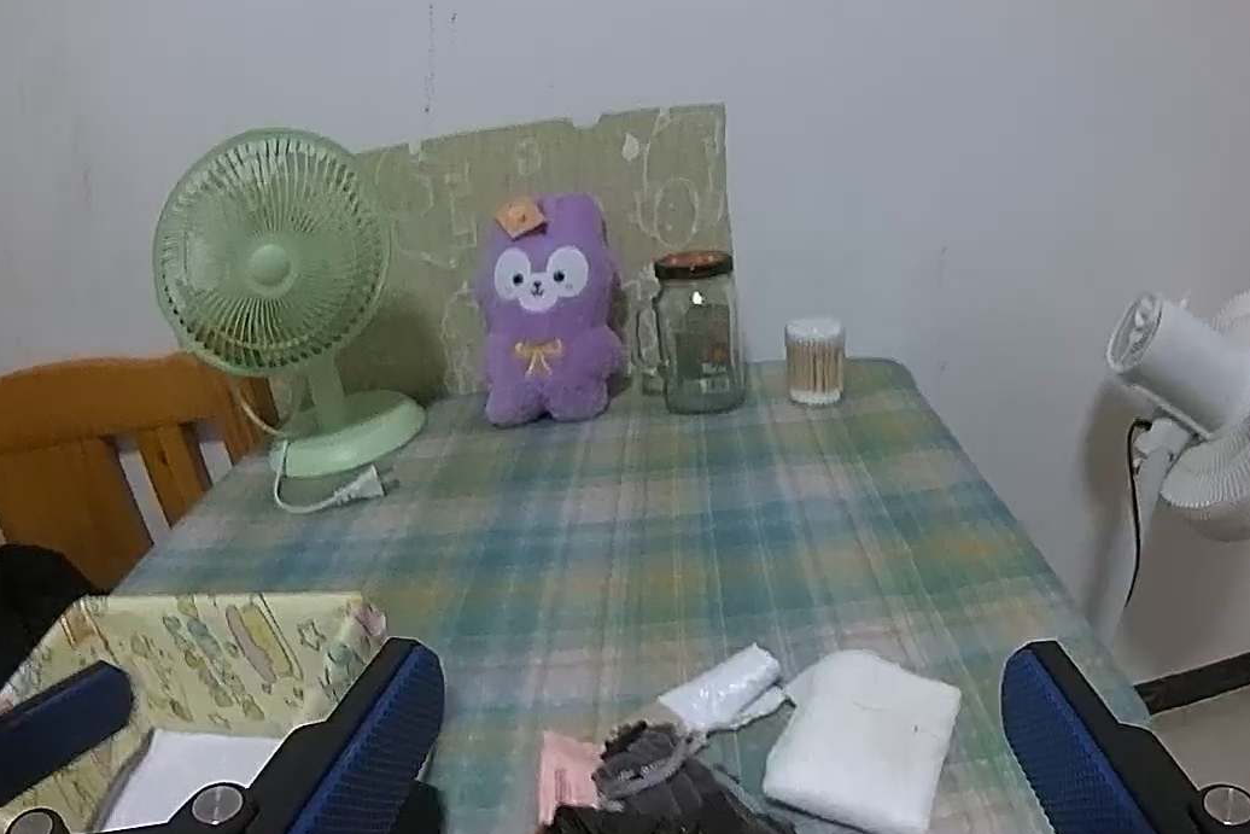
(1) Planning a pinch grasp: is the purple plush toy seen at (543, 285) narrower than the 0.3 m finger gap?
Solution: Yep.
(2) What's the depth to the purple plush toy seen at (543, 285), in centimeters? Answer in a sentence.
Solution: The purple plush toy seen at (543, 285) sits 66.9 cm from the camera.
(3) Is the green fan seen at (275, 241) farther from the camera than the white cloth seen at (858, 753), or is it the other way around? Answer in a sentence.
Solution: Seen from the camera, of the green fan seen at (275, 241) and the white cloth seen at (858, 753) the further one is the green fan.
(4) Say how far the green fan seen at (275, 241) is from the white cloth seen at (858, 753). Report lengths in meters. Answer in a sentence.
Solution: distance from the green fan seen at (275, 241) to the white cloth seen at (858, 753) is roughly 0.559 m
